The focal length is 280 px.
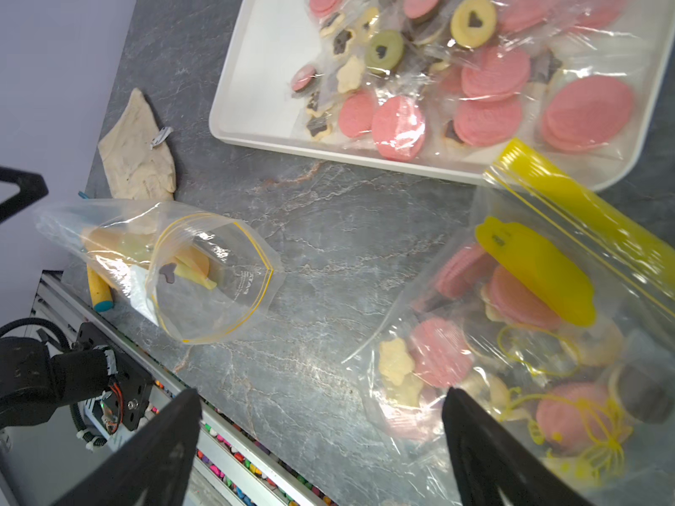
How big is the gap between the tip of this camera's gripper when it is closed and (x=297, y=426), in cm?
21.0

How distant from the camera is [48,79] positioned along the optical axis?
457 mm

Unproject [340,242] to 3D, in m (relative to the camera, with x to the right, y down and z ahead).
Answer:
(0.002, -0.010, 0.277)

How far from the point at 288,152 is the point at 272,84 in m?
0.091

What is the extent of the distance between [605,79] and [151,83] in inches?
22.60

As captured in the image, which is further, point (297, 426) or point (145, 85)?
point (145, 85)

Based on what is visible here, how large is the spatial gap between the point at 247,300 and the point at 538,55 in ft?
1.046

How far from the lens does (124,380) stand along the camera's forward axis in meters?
0.376

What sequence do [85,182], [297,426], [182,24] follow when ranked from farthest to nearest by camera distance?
[85,182] → [182,24] → [297,426]

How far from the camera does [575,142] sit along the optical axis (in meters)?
0.197

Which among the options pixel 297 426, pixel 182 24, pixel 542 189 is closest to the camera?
pixel 542 189

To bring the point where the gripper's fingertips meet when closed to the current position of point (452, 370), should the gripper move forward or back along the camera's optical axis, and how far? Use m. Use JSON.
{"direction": "forward", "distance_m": 0.099}

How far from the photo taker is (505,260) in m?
0.176

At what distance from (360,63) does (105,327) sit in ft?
1.628

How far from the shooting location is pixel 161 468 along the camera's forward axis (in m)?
0.079

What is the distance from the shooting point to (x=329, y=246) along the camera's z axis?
0.925ft

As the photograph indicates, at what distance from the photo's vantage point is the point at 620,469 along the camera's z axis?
0.168m

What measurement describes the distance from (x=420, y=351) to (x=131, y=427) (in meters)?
0.394

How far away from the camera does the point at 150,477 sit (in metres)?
0.075

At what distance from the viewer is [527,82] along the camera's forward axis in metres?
0.205

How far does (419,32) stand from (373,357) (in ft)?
0.801

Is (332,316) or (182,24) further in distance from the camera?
(182,24)

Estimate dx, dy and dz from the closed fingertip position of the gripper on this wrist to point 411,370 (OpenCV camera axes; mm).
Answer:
(58, 29, 112)

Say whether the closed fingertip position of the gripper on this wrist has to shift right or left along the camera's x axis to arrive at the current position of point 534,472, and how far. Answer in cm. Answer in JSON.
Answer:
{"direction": "right", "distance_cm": 4.7}

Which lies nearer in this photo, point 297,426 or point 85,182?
point 297,426

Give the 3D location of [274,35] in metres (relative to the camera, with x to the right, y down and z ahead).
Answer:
(-0.079, -0.249, 0.337)

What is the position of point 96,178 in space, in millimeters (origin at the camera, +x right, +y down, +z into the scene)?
(-446, -129, 491)
